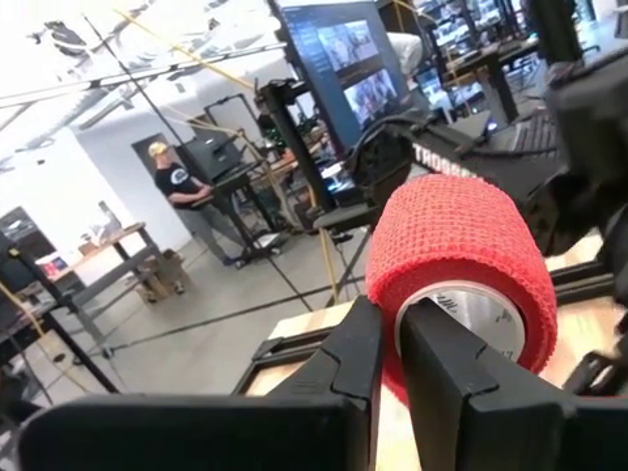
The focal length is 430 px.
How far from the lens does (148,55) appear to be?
4.930 m

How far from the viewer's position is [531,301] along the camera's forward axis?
9.2cm

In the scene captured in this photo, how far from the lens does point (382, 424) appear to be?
615 mm

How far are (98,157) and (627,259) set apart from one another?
583.0 centimetres

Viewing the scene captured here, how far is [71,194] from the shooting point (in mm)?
4992

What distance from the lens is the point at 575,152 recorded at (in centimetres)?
25.9

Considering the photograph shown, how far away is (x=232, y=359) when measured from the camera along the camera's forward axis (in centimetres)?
302.6

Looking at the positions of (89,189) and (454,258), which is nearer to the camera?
(454,258)

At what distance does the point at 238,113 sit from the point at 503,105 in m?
3.100

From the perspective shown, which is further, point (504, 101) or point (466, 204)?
point (504, 101)

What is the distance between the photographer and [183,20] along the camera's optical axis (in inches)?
192.17

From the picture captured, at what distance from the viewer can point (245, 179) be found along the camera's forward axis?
4348 mm

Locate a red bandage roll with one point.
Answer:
(458, 262)

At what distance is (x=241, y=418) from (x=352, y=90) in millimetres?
1190

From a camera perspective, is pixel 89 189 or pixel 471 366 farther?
pixel 89 189

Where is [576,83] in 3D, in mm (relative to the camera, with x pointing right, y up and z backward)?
(162, 94, -246)

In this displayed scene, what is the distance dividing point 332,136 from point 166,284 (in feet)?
13.998

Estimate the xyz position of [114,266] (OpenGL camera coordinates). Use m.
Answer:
(-2.036, -0.318, -4.556)
